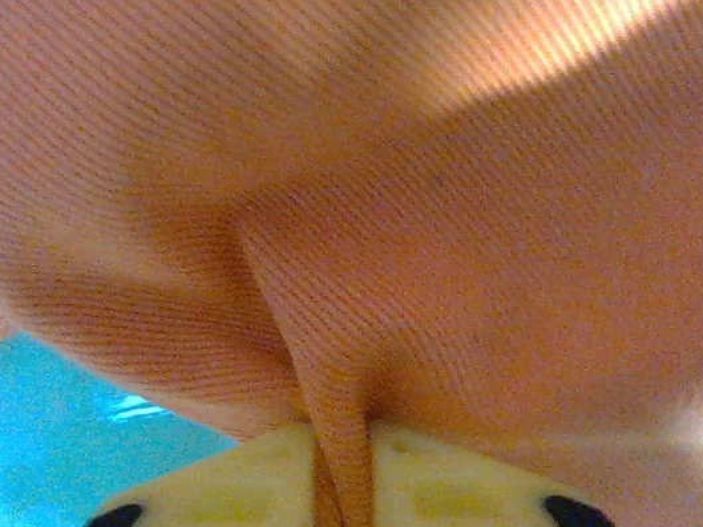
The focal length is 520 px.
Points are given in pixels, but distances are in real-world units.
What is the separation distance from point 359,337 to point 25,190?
0.173ft

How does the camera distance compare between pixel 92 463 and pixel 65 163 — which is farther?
pixel 92 463

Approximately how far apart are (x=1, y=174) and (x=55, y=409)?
5.3cm

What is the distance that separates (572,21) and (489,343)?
0.05 meters

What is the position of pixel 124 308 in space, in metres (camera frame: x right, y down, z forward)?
(-0.036, 0.007, 0.082)

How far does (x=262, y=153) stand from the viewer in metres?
0.07

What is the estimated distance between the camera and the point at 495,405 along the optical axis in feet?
0.30

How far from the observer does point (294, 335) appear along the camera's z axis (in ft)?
0.26

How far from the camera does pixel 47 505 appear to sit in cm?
10.9

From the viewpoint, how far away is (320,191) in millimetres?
78

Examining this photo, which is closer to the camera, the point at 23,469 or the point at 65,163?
the point at 65,163

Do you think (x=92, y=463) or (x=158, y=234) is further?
(x=92, y=463)

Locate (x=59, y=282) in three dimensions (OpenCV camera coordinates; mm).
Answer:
(-45, 3, 79)

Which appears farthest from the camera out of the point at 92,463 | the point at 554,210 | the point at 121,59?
the point at 92,463

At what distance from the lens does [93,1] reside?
0.197ft

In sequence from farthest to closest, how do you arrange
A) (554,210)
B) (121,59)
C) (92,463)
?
(92,463) → (554,210) → (121,59)

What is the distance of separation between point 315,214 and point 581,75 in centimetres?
4.3

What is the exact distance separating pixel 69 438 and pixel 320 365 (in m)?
0.06

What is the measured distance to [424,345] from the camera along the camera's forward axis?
8.4 centimetres

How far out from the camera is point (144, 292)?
0.08 metres

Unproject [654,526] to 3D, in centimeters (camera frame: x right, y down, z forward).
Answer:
(6.0, 5.2, 10.6)

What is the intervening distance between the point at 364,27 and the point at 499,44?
0.02 metres

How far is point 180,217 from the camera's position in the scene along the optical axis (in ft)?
0.24
